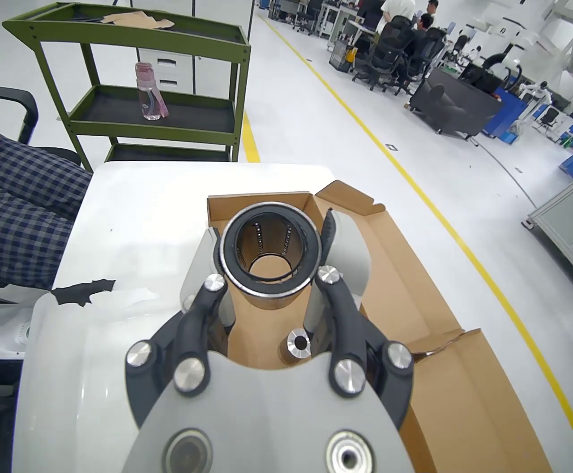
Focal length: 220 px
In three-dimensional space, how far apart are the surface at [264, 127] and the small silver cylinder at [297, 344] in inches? 73.8 in
